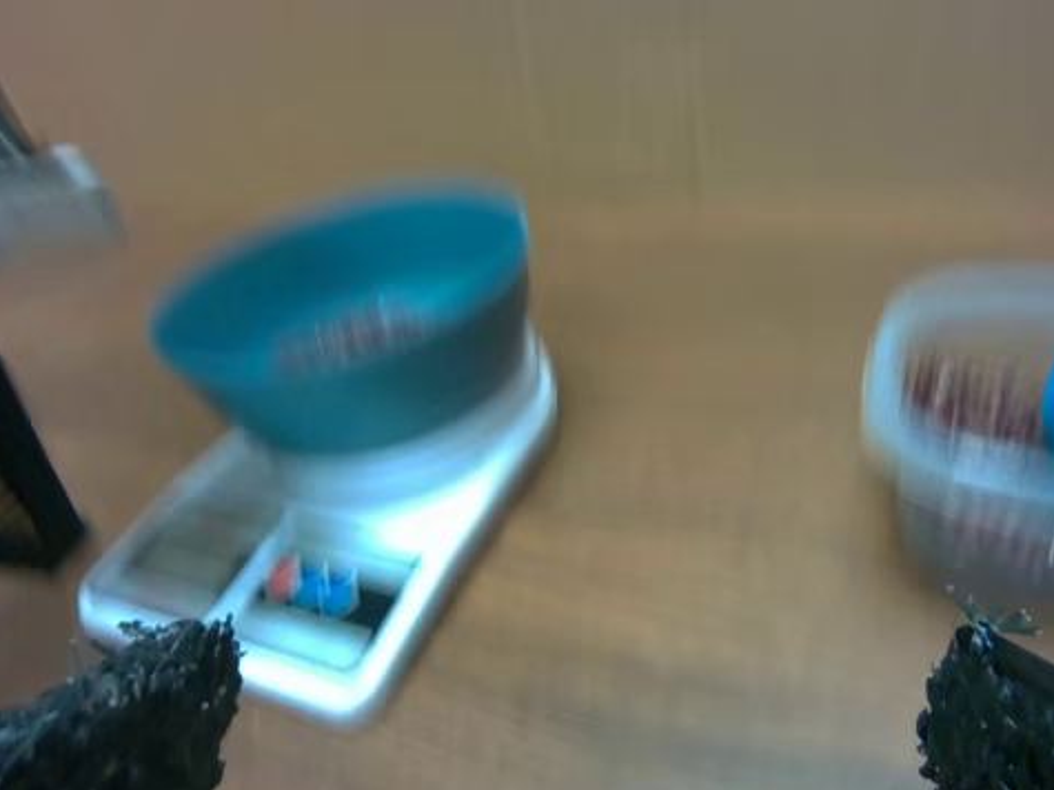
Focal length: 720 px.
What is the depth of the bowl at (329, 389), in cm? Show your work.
True span ≈ 13.3 cm
Opposite edges: (192, 384), (525, 266)
Span in pixels = √((525 - 192)² + (384 - 266)²) = 353 px
Distance from the camera = focal length × true span / span in pixels = 720 × 13.3 / 353 = 27.1 cm
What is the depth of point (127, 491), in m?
0.38
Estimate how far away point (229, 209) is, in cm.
77.9
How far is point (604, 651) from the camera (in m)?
0.26
